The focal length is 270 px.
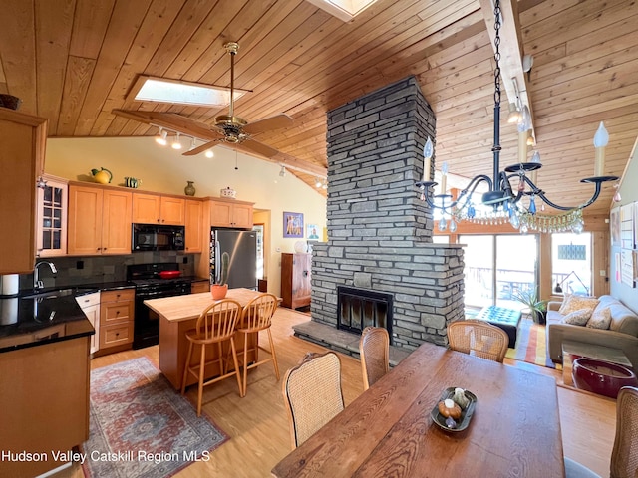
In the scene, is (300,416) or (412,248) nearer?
(300,416)

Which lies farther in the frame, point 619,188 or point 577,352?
point 619,188

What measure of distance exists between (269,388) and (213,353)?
27.8 inches

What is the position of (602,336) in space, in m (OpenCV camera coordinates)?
(3.54, 1.21, 3.33)

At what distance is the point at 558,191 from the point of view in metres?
5.17

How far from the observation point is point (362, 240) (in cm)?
355

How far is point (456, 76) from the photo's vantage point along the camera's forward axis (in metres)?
2.84

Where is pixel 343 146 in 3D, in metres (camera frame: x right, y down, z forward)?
(0.35, -1.32, 3.80)

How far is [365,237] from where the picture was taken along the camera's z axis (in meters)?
3.52

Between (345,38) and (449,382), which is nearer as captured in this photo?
(449,382)

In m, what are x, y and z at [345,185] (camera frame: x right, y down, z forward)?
(0.37, -0.76, 3.77)

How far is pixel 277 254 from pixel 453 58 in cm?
493

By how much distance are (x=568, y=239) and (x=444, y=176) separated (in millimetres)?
6536

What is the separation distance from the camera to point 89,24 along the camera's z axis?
1.61 m

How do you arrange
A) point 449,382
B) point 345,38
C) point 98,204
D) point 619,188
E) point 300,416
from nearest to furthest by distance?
point 300,416 < point 449,382 < point 345,38 < point 98,204 < point 619,188

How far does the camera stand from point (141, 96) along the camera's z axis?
2877mm

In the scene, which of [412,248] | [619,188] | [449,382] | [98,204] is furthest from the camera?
[619,188]

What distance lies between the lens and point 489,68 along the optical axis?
2.65 metres

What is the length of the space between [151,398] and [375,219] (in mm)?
3028

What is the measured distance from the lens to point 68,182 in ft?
11.0

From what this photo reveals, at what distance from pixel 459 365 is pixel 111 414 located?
9.28 feet

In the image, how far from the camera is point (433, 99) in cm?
331

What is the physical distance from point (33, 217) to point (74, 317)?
2.63 ft
